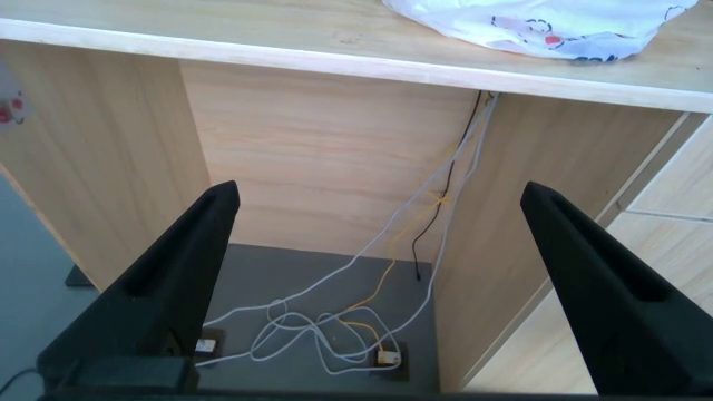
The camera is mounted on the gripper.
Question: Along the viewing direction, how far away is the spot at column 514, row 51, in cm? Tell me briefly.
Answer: In this image, the depth of the spot at column 514, row 51 is roughly 34.6 cm.

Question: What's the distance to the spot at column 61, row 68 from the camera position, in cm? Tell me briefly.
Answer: Along the camera's viewing axis, the spot at column 61, row 68 is 56.3 cm out.

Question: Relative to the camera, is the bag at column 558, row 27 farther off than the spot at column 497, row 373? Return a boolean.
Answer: false

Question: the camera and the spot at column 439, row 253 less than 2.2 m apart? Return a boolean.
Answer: true

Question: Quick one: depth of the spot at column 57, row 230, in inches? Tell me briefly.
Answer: The range from the camera to the spot at column 57, row 230 is 23.5 in.

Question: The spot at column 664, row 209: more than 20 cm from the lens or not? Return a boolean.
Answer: true

